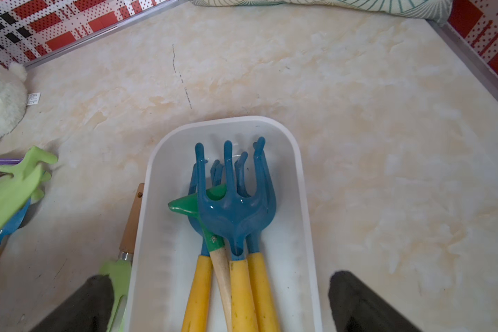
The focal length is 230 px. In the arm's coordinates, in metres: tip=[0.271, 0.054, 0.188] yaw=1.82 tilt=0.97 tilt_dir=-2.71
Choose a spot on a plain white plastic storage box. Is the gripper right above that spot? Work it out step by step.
Plain white plastic storage box: pixel (168, 246)
Going straight down, the gripper lands at: (260, 291)
Offset right in the picture: about -0.102 m
Offset up in the picture: about 0.041 m
Picture right, in the arm's axes = (cos(yaw), sin(yaw)) = (cos(1.82), sin(1.82)) = (-0.247, 0.969)
Picture up, in the arm's axes = (-sin(yaw), cos(yaw)) = (-0.969, -0.247)
Move = offset right * picture right + offset up * picture up = -0.102 * (-0.247, 0.969) + 0.041 * (-0.969, -0.247) = (-0.015, -0.109) m
New position = tip + move = (0.271, 0.054) + (-0.015, -0.109) = (0.256, -0.055) m
Distance to move = sqrt((-0.015)^2 + (-0.109)^2) = 0.110 m
Lined up (within 0.02 m)? 0.110 >= 0.02, so no
